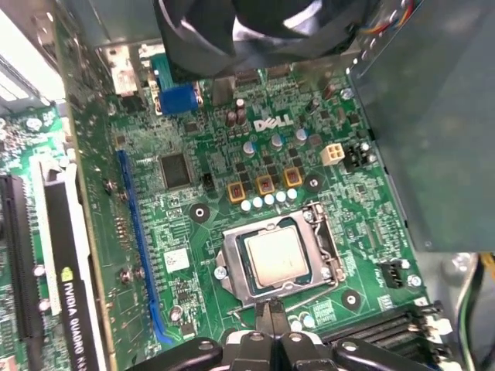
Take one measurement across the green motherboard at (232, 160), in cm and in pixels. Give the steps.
Physical span ≈ 22.3 cm
Opposite edges: (32, 232), (362, 114)
Apparent span = sqrt((362 - 32)^2 + (232 - 114)^2) = 350 px
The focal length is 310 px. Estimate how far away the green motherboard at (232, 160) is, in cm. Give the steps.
Depth = focal length * physical span / apparent span = 310 * 22.3 / 350 = 19.8 cm
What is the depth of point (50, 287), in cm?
15.2
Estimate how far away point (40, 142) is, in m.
0.19
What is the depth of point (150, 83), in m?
0.19
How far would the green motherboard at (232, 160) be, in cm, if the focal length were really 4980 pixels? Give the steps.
Depth = focal length * physical span / apparent span = 4980 * 22.3 / 350 = 317.3 cm
